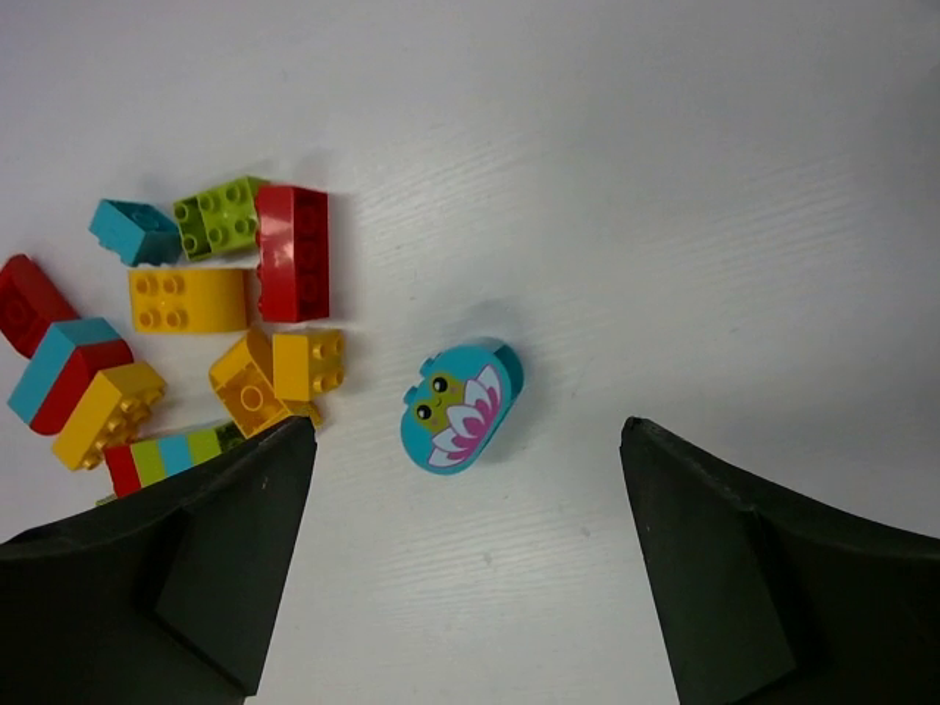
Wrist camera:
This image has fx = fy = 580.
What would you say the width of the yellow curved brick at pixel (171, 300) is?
around 1.2 in

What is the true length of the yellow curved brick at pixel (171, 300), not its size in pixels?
around 2.2 in

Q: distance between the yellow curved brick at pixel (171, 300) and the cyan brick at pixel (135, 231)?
around 1.7 in

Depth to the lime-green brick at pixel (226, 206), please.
around 11.1 in

